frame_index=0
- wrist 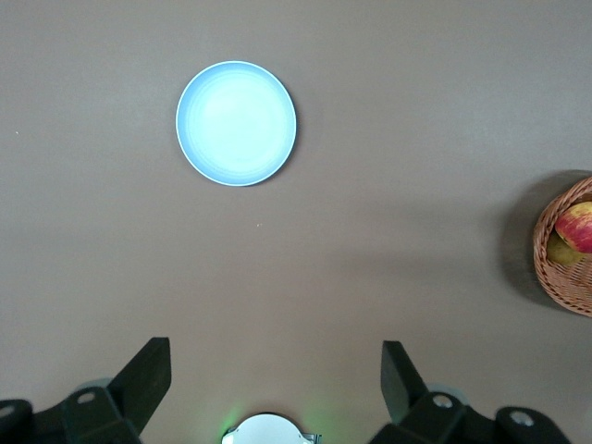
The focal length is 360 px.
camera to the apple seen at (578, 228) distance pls 20.2 in
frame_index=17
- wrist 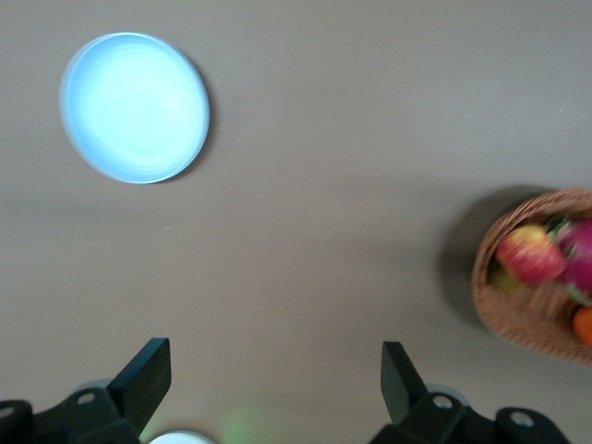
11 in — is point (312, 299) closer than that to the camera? no
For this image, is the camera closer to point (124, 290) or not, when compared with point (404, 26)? no
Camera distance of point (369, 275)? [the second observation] 22.5 in
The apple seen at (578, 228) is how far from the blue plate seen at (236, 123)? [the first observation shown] 21.5 in
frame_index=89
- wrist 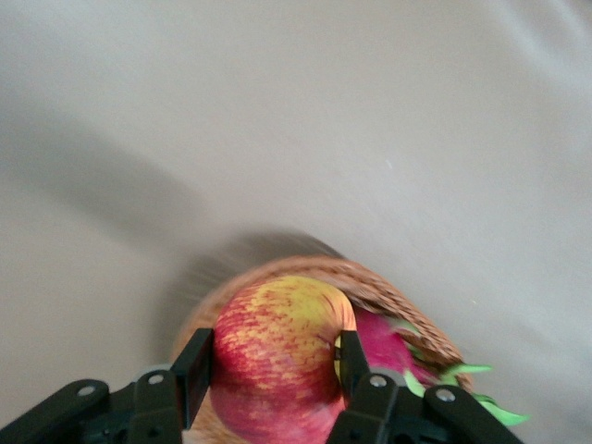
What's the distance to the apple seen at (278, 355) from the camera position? 5.2 in
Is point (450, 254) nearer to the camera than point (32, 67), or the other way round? point (32, 67)
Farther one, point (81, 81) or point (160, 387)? point (81, 81)
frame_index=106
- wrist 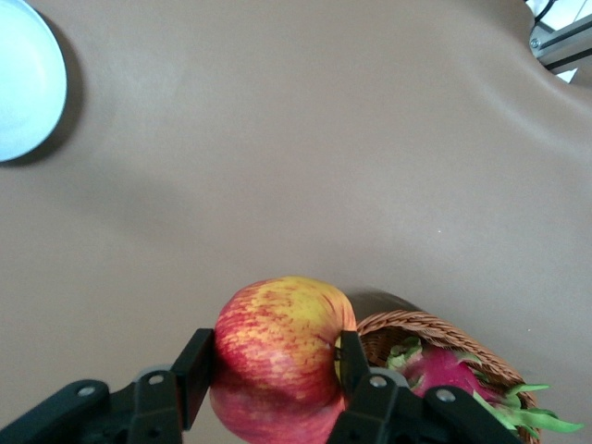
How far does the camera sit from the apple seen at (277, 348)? 5.4 in
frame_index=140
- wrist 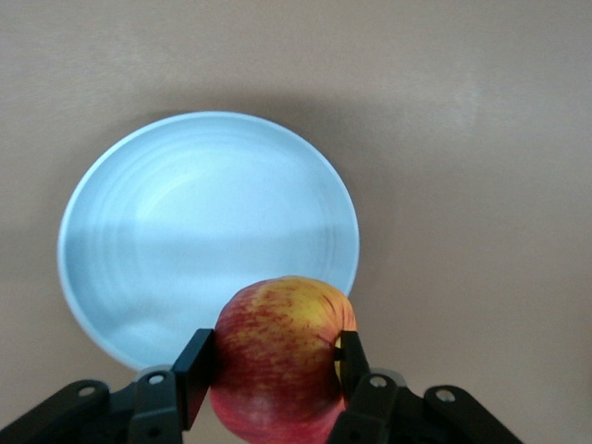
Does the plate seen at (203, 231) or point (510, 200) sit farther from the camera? point (510, 200)
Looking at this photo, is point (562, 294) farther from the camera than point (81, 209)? yes
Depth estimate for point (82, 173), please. 9.2 in
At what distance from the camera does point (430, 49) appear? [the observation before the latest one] 18.0 in
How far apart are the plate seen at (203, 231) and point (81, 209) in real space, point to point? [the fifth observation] 3.0 in
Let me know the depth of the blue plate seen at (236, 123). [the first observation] 23.6 in
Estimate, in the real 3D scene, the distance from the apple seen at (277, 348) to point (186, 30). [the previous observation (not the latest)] 17.0 in
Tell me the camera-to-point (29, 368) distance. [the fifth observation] 10.6 in
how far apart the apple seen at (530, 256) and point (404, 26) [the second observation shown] 13.4 in
